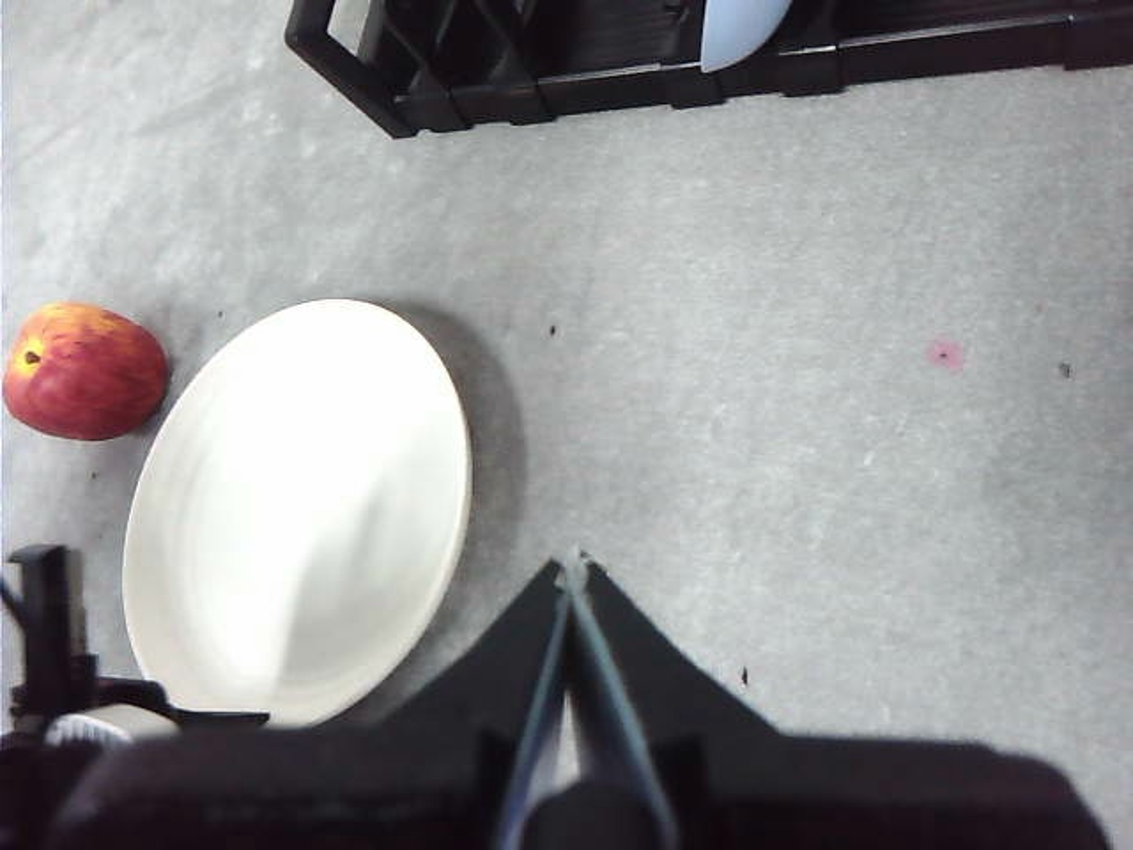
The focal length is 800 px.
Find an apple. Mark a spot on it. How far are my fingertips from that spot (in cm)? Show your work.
Where the fingertips would meet: pixel (587, 614), depth ~ 12.3 cm
Apple: pixel (78, 369), depth ~ 40.4 cm
Forward = object depth - fingertip depth = 40.4 - 12.3 = 28.1 cm
Right of the fingertips ~ -25.4 cm
Down from the fingertips ~ -5.7 cm
Distance = sqrt(forward**2 + right**2 + down**2) = sqrt(28.1**2 + (-25.4)**2 + (-5.7)**2) = 38.3 cm
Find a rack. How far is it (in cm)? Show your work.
Location: (586, 64)
Edges: (312, 69), (1098, 69)
Size in the image = 1098 - 312 = 786 px
Physical size ~ 32.5 cm
Depth = focal length * physical size / size in the image = 800 * 32.5 / 786 = 33.1 cm
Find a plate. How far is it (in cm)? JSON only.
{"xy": [303, 505], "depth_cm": 39.2}
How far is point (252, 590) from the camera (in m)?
0.393
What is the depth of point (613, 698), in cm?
9.0
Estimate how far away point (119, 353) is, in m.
0.419
